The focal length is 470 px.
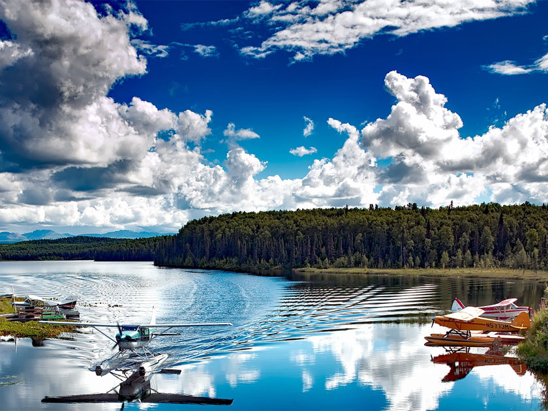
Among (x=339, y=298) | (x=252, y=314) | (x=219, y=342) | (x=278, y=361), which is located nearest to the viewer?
(x=278, y=361)

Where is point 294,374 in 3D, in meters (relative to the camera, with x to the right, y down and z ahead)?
(1.06, 8.99, 25.28)

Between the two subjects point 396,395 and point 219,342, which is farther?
point 219,342

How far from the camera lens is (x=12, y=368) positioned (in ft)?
84.8

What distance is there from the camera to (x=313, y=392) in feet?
73.1

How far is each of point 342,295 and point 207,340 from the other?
32.8 metres

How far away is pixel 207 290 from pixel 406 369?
52180 millimetres

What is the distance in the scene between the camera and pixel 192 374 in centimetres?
2571

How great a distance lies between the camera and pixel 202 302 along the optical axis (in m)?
58.7

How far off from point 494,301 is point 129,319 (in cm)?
3998

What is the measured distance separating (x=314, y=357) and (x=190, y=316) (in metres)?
20.6

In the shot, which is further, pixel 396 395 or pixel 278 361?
pixel 278 361

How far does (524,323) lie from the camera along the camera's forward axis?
32385 millimetres

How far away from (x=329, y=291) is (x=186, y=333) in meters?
35.4

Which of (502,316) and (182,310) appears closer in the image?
(502,316)

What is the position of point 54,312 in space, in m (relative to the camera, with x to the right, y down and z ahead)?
(-21.00, 10.27, 43.87)

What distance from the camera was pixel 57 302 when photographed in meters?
52.5

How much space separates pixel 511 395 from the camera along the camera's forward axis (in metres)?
21.3

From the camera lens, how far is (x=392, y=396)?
21419 millimetres

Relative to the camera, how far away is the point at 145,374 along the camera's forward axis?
78.8 ft

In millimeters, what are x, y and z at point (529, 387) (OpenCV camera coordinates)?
(11416, 8194, 22154)

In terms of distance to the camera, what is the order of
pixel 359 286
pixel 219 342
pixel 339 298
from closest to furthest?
pixel 219 342 < pixel 339 298 < pixel 359 286

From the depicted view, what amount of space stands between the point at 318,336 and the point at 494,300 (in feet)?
95.3
